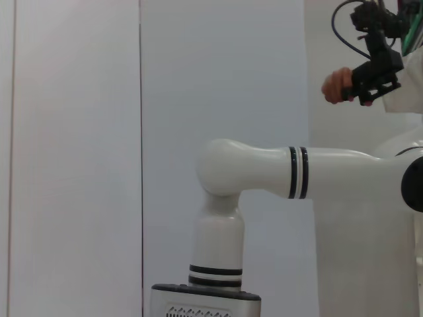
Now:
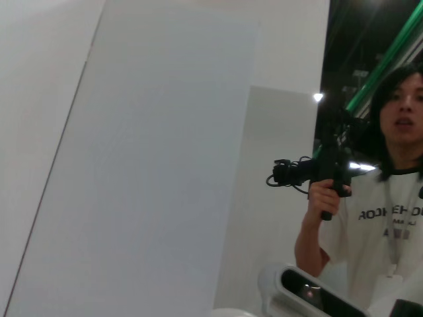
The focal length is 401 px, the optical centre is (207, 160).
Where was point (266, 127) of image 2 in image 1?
[344, 21]
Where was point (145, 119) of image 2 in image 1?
[210, 63]
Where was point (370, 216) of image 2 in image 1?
out of view
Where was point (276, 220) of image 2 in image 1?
[375, 118]
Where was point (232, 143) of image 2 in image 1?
[300, 62]
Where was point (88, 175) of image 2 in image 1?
[174, 130]
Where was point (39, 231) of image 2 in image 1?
[149, 186]
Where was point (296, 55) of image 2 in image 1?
out of view
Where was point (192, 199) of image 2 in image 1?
[272, 128]
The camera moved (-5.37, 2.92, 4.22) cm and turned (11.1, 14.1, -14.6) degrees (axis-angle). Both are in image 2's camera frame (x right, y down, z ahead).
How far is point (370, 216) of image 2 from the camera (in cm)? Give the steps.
Match in image 1: out of view, so can't triangulate
Estimated depth ≈ 126.1 cm
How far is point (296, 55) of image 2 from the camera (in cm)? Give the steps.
Match in image 1: out of view, so can't triangulate
Estimated depth ≈ 239.3 cm
